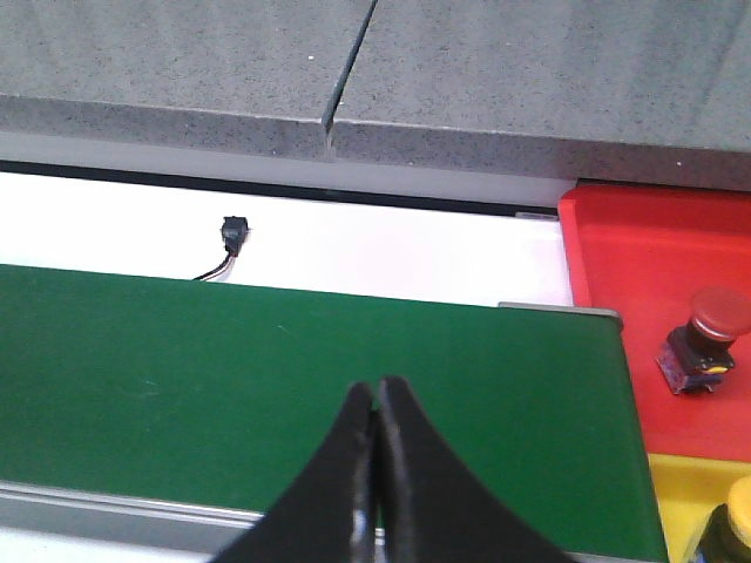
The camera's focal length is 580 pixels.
If I'm the end effector, what's the offset to the yellow button seen at (739, 497) from my fingertips? No need to be exact.

8 in to the right; 6 in down; 6 in forward

In gripper coordinates, how is the yellow tray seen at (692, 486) offset from the fingertips? No need to be exact.

7 in to the right; 7 in down; 7 in forward

